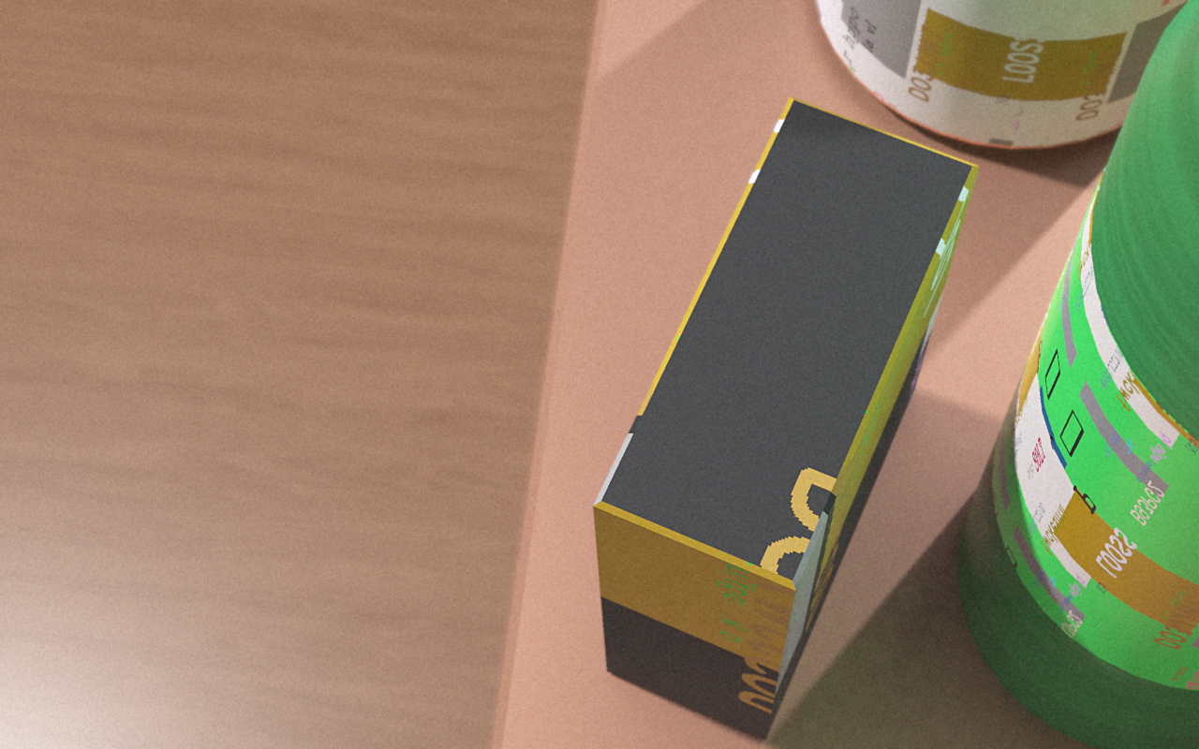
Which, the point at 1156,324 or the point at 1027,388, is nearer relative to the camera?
the point at 1156,324

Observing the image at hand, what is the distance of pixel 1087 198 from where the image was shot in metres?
0.368

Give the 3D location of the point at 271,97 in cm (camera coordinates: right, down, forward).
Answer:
(-19.8, -16.7, 123.0)

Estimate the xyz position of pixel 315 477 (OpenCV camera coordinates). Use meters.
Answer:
(-0.157, 0.057, 1.130)

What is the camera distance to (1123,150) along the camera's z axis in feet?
0.723

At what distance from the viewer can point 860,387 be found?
267mm

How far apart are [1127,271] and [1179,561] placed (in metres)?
0.048

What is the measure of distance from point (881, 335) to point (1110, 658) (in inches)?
2.39

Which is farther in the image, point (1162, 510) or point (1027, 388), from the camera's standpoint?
point (1027, 388)

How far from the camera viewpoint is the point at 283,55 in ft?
4.076

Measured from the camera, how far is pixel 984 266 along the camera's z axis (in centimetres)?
36.3

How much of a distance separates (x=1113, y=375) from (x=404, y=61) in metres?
1.037

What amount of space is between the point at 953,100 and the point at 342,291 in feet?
2.770

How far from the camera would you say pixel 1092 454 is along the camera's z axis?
25.0 centimetres

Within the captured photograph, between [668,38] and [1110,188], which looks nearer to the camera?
[1110,188]

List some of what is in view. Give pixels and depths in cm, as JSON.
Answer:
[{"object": "box", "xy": [775, 414], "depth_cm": 26.6}]

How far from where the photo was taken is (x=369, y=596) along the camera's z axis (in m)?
1.101

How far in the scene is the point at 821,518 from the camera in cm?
26.0
